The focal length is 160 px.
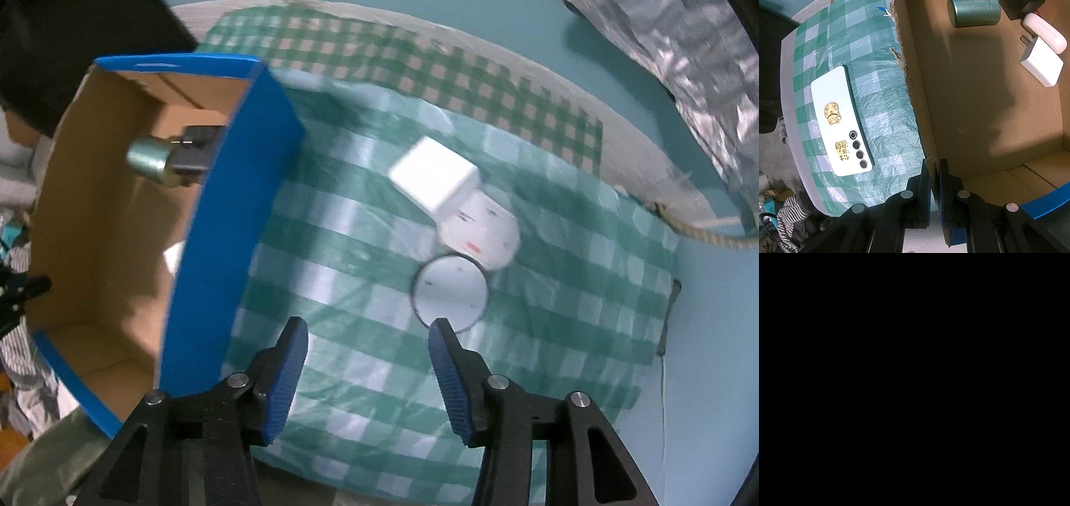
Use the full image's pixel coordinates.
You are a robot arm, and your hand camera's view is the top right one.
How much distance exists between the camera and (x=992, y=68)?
0.182m

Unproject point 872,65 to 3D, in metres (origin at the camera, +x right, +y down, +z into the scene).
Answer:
(-0.061, -0.084, 0.203)

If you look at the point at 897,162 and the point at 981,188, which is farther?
the point at 897,162

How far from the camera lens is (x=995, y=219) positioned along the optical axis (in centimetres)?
6.0

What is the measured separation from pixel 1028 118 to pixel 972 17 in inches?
6.28

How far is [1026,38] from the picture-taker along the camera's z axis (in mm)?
165

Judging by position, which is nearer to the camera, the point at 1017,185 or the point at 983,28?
the point at 1017,185

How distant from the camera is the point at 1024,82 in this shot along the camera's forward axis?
177 mm

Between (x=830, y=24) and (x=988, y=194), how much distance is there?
1.149ft

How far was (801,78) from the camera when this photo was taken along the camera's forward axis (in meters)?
0.222

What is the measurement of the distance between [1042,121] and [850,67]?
30.0 centimetres

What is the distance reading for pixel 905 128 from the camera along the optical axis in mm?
209

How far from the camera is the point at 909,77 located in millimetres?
97

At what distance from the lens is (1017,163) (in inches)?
7.60

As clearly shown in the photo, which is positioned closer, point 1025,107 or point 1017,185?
point 1017,185

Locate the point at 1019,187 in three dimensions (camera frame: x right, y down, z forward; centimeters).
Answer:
(12.1, 7.4, 14.5)

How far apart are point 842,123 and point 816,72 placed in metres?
0.104
